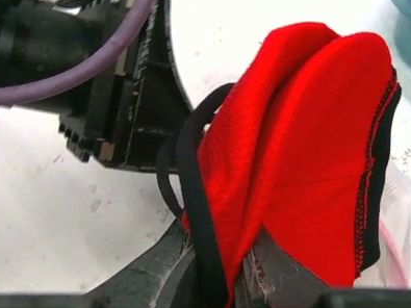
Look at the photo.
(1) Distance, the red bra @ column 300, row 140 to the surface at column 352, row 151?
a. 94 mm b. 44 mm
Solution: b
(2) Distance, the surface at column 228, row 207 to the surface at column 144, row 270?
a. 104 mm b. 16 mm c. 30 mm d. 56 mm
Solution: c
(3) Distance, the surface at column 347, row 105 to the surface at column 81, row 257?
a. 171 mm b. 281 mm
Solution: b
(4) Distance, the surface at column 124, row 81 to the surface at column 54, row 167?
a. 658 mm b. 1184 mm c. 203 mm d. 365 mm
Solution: c
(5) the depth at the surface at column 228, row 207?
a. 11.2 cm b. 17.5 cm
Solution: a
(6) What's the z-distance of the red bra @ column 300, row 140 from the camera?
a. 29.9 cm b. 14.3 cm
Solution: b
